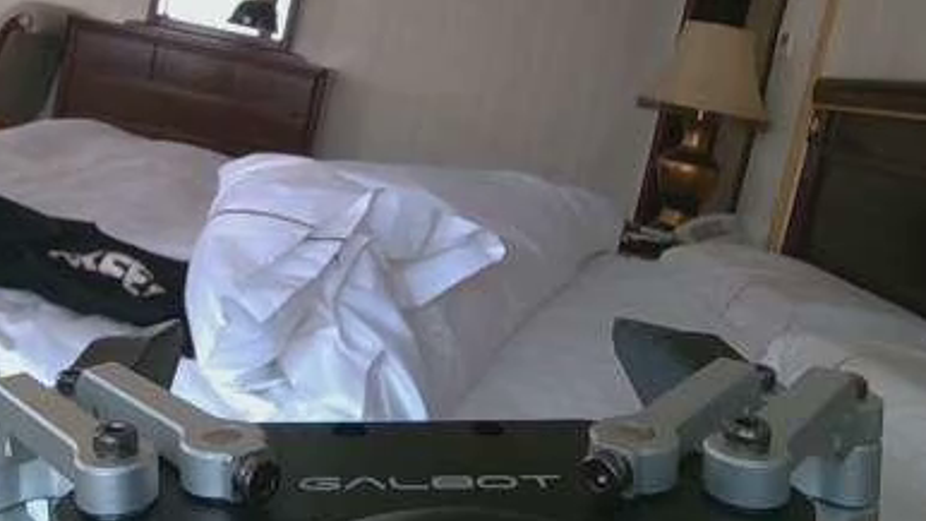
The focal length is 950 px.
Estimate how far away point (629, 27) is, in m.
4.31
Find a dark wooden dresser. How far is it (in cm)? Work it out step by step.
Pixel: (135, 75)
Opposite edges: (63, 64), (320, 115)
Size in the image = sqrt((320 - 63)^2 + (115 - 64)^2) = 262 px
True size: about 109.7 cm
Distance = focal length * true size / size in the image = 950 * 109.7 / 262 = 397.8 cm
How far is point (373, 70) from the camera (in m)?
4.36
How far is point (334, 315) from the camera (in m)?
0.95
